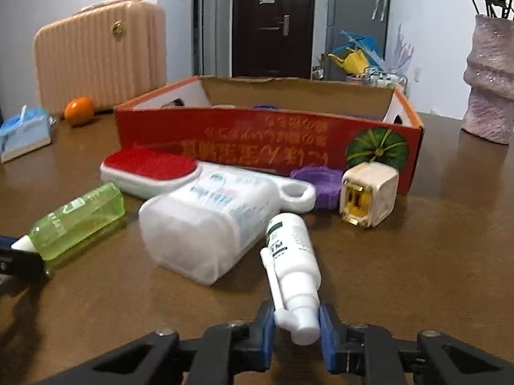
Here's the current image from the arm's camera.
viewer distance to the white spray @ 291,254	17.8 centimeters.
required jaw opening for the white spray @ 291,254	2.8 centimeters.
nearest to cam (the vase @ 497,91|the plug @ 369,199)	The plug.
